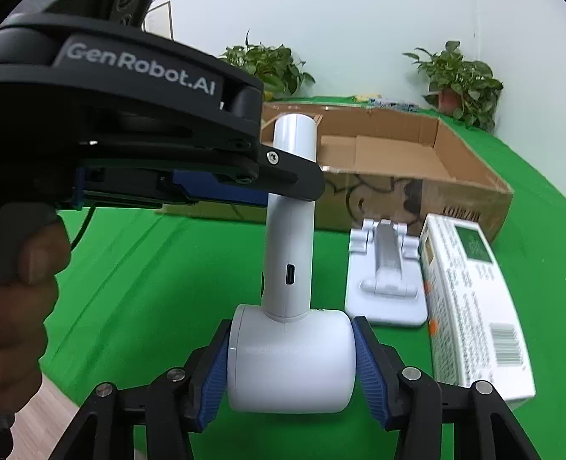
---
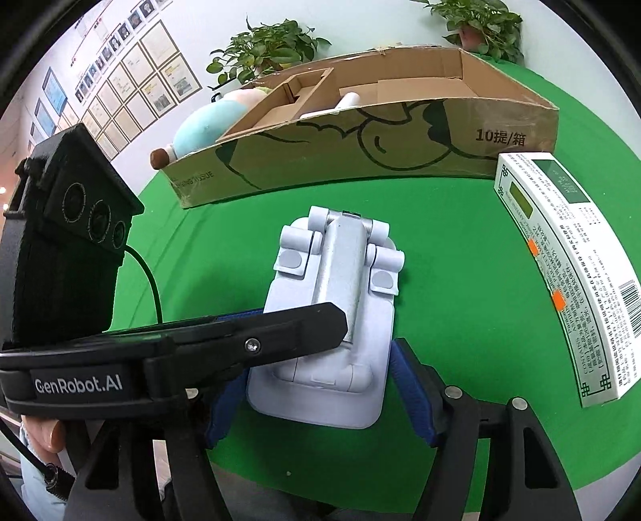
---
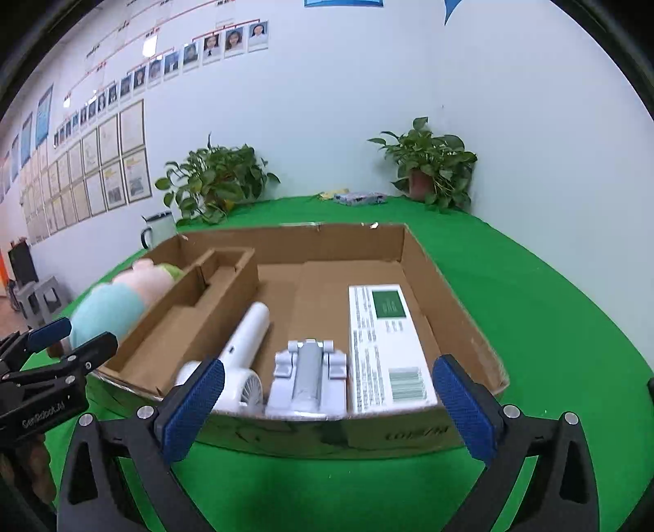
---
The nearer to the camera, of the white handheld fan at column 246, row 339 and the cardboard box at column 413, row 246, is the white handheld fan.
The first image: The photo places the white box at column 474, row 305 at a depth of 0.13 meters.
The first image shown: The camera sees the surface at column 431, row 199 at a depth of 0.21 meters.
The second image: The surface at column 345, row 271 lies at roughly 0.12 meters from the camera.
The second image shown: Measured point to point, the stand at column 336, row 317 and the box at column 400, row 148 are 0.15 meters apart.
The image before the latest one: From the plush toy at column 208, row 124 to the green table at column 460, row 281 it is 0.27 meters.
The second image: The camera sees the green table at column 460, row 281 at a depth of 0.13 meters.
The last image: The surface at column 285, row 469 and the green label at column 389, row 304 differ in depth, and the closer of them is the surface at column 285, row 469.
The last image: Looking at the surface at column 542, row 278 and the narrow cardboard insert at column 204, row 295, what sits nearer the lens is the narrow cardboard insert at column 204, row 295.
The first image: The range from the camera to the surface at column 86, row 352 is 0.16 meters.
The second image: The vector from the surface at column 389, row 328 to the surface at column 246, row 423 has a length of 0.10 meters.
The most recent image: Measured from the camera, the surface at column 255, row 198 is 1.14 meters away.
